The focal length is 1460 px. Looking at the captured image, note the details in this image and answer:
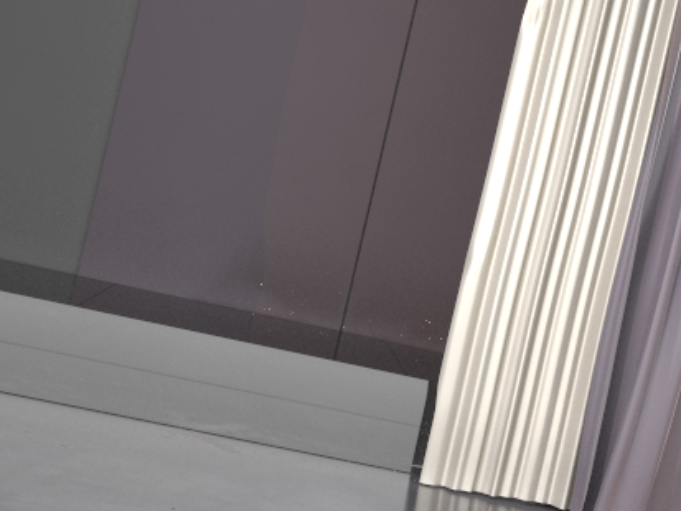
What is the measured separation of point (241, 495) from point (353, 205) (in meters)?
1.97

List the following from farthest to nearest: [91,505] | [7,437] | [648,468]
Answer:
[648,468], [7,437], [91,505]

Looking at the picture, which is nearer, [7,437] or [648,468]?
[7,437]

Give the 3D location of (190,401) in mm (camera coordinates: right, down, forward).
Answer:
(-455, 449, 4608)

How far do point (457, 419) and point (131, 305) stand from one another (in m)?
1.17

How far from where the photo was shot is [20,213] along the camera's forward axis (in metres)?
5.58

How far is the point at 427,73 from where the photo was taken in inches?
220

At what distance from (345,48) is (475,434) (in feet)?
5.80

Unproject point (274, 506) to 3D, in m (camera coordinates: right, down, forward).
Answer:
(-0.16, 0.64, 3.78)

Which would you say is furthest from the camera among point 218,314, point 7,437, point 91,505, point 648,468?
point 218,314

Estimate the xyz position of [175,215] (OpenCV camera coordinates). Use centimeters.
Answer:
(-61, -15, 558)

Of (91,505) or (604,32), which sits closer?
(91,505)

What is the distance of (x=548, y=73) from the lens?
444cm

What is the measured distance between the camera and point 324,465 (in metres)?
4.47

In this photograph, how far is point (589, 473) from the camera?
171 inches

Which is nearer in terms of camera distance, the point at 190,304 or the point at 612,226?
the point at 612,226

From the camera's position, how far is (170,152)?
5.57 metres

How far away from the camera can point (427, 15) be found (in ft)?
18.3

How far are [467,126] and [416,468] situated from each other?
1.53 m

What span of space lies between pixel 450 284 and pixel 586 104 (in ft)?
4.48

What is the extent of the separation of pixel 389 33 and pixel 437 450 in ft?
5.95

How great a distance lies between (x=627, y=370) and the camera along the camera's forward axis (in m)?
4.36

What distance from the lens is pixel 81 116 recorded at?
5576 millimetres
